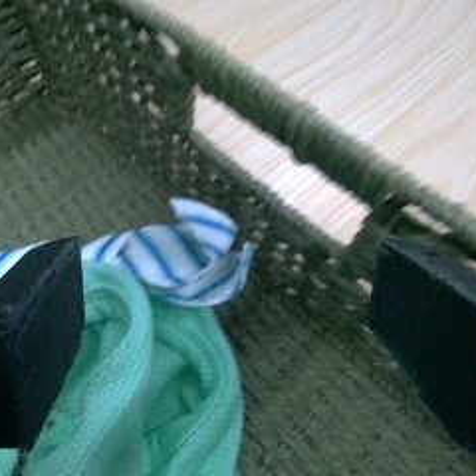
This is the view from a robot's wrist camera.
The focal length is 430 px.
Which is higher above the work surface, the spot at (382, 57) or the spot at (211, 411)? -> spot at (211, 411)
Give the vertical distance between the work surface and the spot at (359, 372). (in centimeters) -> 0.0
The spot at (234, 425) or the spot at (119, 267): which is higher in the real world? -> spot at (119, 267)
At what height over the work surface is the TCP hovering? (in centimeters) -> 10.7
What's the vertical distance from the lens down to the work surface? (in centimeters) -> 20.7
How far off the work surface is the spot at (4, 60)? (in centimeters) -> 3.9
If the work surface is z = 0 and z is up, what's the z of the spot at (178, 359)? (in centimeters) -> 2.0
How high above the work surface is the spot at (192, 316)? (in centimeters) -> 3.1
